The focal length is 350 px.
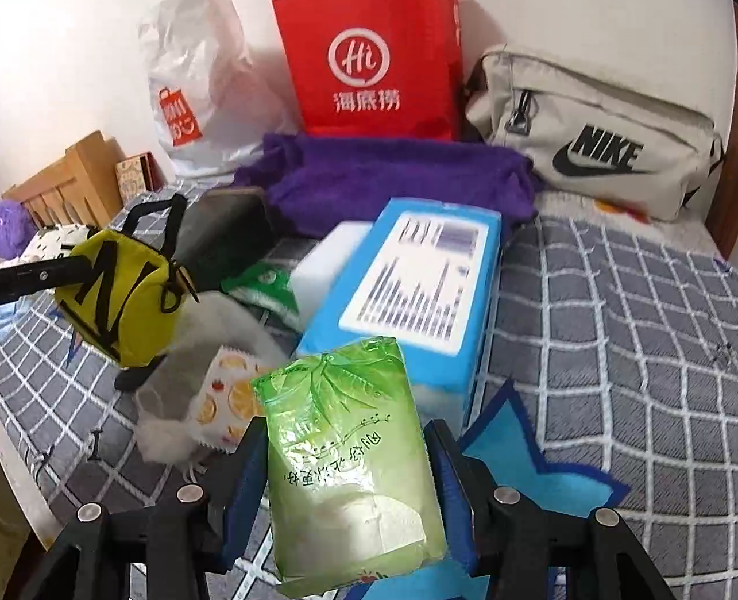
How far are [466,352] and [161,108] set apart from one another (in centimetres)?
58.9

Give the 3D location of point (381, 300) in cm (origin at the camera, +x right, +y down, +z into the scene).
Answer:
(0.7, 0.0, 19.2)

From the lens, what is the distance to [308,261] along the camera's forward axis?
227 millimetres

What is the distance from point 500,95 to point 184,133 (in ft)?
1.496

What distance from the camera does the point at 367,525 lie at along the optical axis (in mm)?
79

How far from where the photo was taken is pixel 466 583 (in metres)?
0.122

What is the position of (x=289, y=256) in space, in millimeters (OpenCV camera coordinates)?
(-75, -42, 330)

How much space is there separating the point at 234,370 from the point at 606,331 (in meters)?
0.253

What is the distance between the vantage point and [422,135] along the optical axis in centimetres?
43.8

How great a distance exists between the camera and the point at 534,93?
34.3cm

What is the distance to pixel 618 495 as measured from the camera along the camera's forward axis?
135mm

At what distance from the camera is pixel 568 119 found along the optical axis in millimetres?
331

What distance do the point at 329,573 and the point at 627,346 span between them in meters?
0.244

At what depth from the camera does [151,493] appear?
6.70 inches

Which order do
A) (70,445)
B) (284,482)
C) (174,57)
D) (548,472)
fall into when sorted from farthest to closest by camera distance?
1. (174,57)
2. (70,445)
3. (548,472)
4. (284,482)

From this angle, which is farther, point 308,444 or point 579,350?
point 579,350

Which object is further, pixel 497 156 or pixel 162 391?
pixel 497 156

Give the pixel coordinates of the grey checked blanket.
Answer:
(657,359)
